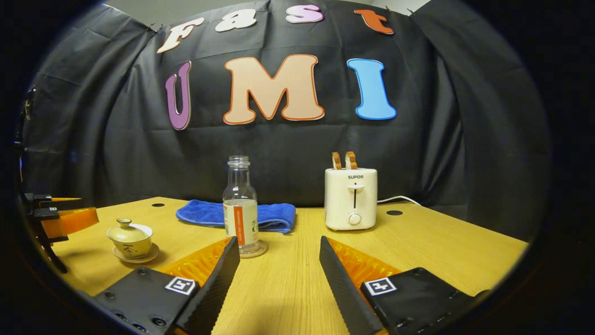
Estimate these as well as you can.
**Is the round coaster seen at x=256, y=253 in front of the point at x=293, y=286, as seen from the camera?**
No.

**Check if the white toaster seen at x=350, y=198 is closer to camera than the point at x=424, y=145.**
Yes.

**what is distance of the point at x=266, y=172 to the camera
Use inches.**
24in.

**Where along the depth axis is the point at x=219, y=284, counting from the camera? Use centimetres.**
8cm.

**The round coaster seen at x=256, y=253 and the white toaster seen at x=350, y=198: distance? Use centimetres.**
23cm.

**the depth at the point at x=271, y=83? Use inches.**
23in.

